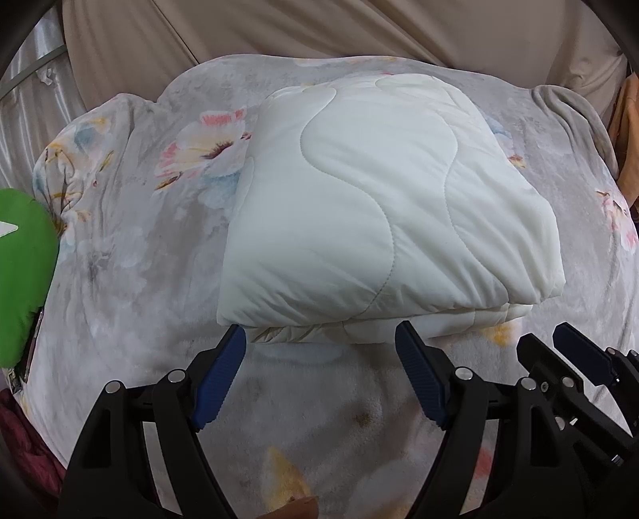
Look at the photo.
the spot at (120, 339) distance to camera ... 0.195 metres.
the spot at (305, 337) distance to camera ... 0.168 metres.
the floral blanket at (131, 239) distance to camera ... 0.270 metres.
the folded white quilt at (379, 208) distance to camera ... 0.123 metres.
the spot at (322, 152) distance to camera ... 0.142 metres.
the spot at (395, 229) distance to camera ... 0.120 metres.
